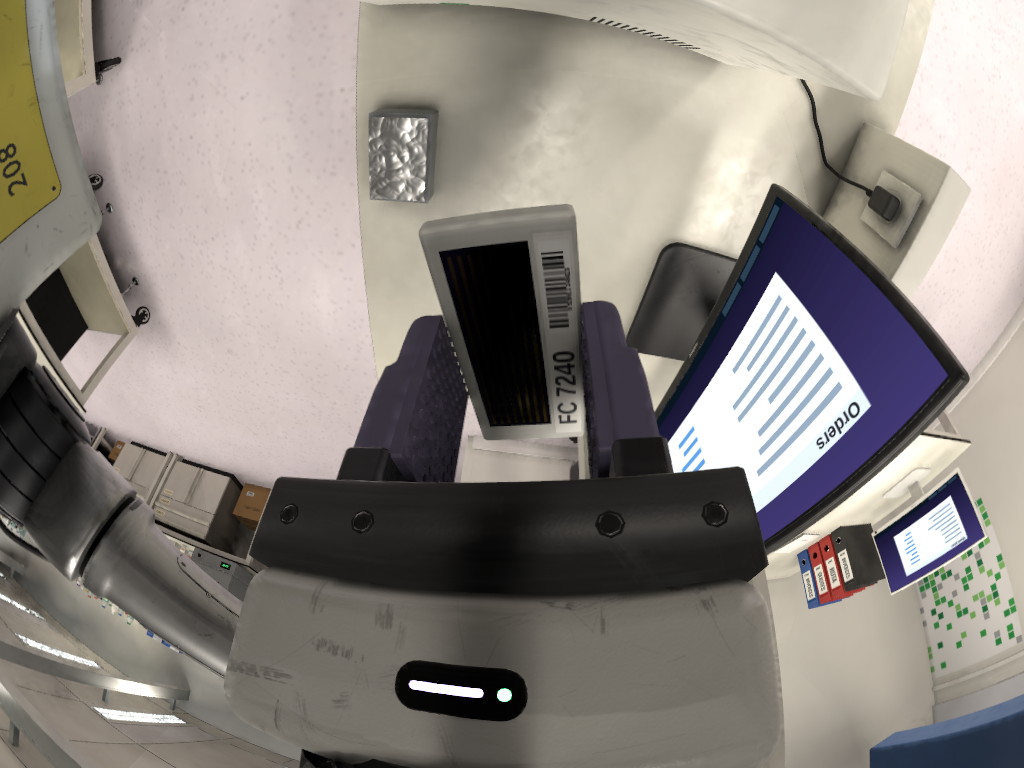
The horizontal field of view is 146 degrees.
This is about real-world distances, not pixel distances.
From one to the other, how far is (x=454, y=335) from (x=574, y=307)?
0.125 feet

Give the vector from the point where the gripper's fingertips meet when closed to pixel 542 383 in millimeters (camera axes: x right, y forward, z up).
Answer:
(8, 6, -10)

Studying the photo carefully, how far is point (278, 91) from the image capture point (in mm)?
1036

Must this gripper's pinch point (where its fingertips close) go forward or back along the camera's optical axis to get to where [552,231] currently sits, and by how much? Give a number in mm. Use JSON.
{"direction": "back", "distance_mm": 34}

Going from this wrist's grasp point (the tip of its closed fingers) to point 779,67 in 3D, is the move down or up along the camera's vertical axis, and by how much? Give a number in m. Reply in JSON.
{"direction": "up", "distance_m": 0.261}

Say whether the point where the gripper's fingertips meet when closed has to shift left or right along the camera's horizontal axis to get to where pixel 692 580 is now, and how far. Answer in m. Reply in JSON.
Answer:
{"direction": "right", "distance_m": 0.025}

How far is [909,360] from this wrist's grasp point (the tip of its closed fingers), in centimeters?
30.7

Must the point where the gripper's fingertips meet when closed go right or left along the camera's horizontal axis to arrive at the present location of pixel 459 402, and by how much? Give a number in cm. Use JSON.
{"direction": "left", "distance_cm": 2.0}

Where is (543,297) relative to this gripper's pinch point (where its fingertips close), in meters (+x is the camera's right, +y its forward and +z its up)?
(0.007, -0.019, 0.014)

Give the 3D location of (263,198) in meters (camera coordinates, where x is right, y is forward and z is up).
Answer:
(-1.069, 1.366, 0.798)

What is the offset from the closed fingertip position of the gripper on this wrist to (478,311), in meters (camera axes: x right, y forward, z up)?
(-0.012, -0.014, 0.011)

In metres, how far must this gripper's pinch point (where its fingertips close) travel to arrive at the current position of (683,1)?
0.232

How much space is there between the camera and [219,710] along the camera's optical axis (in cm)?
216.4

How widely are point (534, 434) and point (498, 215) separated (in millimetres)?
90

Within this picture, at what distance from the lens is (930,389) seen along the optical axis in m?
0.176

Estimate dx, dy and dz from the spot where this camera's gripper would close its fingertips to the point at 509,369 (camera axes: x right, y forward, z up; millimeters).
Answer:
(-3, 2, -5)

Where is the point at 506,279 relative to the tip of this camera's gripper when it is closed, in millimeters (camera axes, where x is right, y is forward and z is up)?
(-4, -23, 19)

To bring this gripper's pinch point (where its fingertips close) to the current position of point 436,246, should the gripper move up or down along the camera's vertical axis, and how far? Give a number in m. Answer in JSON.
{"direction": "up", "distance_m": 0.027}

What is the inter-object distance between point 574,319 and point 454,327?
3.7 cm

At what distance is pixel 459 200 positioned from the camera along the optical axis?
530 mm
